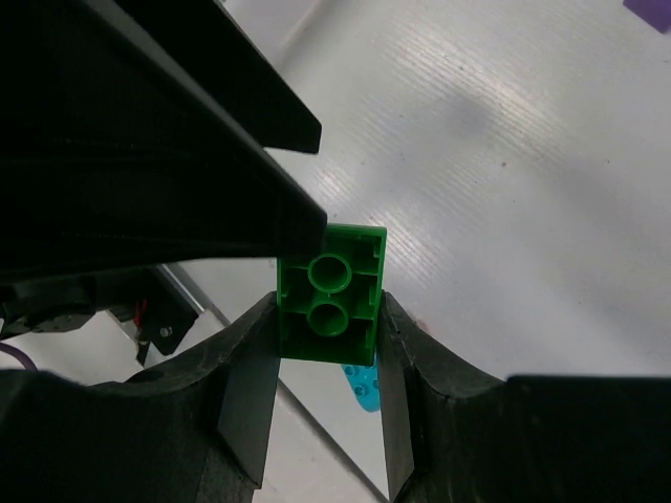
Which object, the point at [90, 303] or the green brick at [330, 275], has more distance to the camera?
My answer is the point at [90, 303].
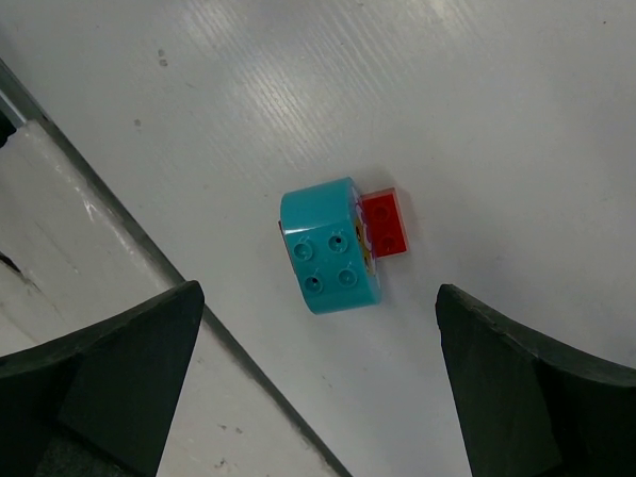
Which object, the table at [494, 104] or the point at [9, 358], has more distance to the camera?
My answer is the table at [494, 104].
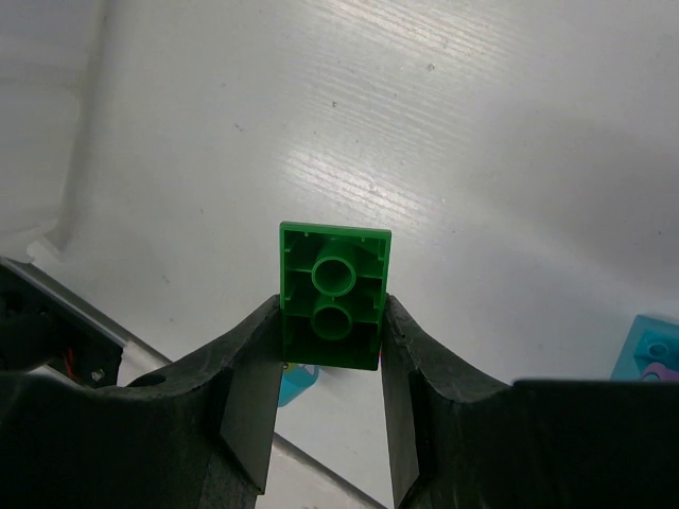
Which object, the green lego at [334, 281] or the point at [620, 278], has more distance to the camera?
My answer is the point at [620, 278].
